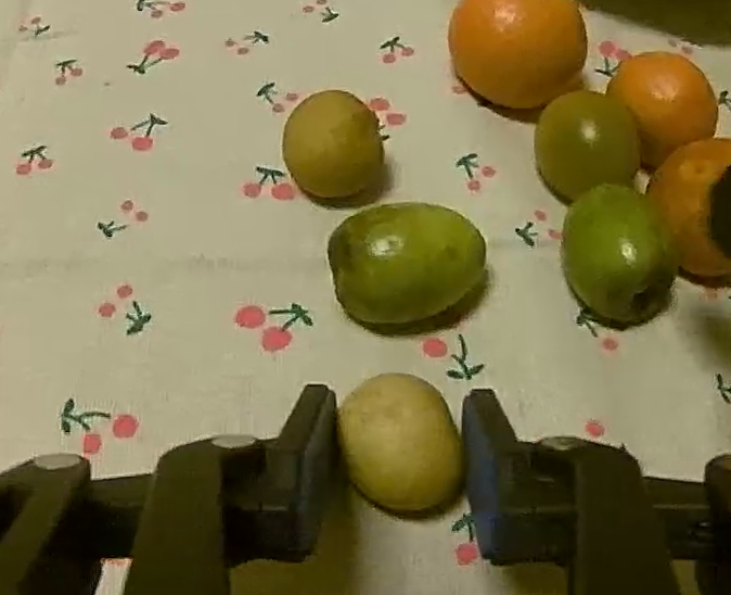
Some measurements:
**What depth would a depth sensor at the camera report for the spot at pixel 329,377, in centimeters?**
The depth is 17.6 cm.

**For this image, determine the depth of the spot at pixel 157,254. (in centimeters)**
I'd say 19.2 cm.

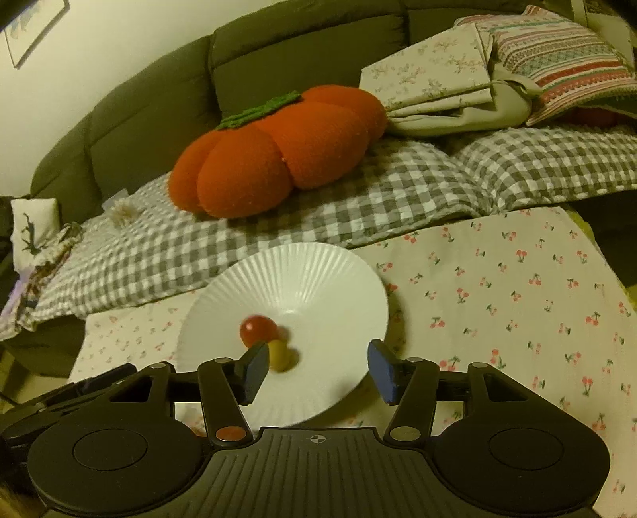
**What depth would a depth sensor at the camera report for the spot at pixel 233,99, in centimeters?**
The depth is 71.9 cm.

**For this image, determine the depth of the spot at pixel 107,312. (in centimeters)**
I'd say 42.6 cm.

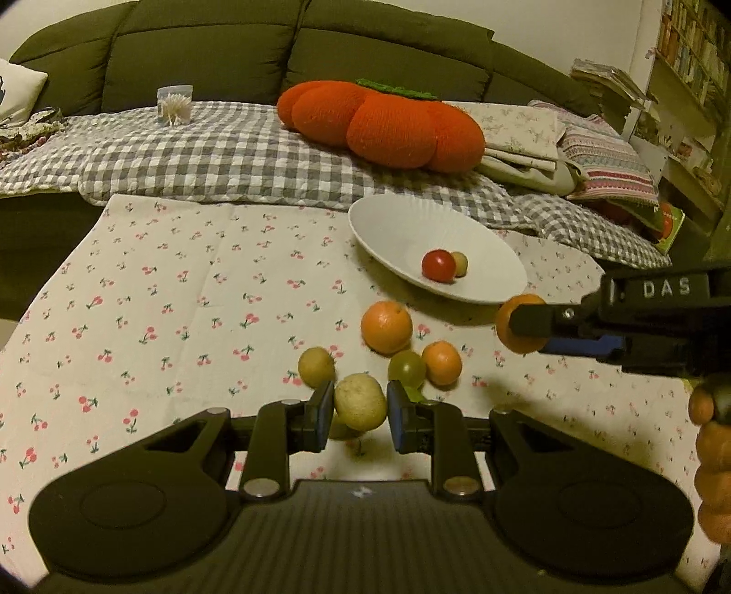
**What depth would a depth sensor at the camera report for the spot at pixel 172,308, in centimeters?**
The depth is 25.5 cm.

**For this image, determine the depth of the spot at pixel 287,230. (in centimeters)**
I'd say 38.5 cm.

